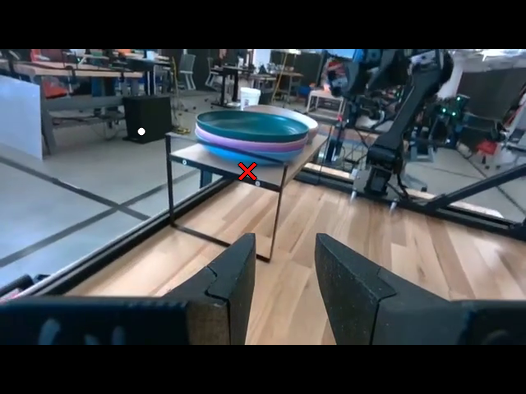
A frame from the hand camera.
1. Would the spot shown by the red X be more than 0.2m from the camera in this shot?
Yes.
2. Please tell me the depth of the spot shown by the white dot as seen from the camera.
It's about 3.50m away.
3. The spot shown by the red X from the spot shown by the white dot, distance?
The distance is about 3.59m.
